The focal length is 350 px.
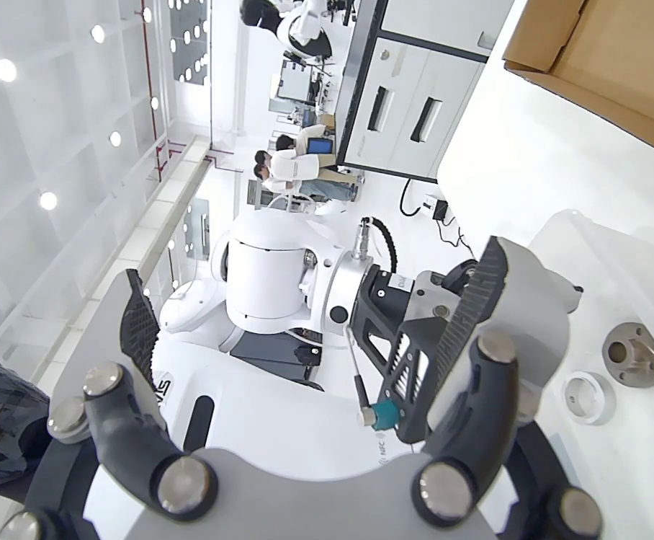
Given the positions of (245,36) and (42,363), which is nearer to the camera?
(42,363)

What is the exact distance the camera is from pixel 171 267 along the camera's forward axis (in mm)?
6525

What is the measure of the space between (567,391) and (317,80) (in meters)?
4.49

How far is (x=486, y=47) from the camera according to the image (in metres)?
0.80

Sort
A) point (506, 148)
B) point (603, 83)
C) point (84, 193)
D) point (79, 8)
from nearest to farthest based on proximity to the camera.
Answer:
point (603, 83) < point (506, 148) < point (79, 8) < point (84, 193)

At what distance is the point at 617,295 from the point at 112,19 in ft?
22.38

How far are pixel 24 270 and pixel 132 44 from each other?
3.97 meters

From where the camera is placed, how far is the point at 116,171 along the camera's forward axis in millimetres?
5807

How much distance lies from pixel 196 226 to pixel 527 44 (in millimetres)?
6813

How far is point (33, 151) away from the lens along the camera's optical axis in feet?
13.57

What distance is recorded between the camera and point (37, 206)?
4418 mm

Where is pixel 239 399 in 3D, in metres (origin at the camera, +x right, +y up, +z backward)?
(-0.111, -0.158, -0.431)

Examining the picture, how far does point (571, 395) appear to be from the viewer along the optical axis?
1.171 ft

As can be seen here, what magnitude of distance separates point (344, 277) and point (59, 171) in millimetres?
5960

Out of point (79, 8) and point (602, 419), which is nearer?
point (602, 419)

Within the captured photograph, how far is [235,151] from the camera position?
6885mm

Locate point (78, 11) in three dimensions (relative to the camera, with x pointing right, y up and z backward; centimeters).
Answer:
(-333.4, 343.9, -416.6)

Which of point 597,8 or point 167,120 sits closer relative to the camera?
point 597,8

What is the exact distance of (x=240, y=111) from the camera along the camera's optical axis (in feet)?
21.51

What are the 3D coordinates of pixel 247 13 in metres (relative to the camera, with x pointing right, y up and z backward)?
(-0.436, 1.368, -1.733)

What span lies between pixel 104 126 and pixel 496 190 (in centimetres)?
636.6

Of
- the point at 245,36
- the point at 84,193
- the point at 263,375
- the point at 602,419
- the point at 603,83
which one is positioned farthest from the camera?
the point at 245,36

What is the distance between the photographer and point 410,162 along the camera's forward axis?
1.04 meters
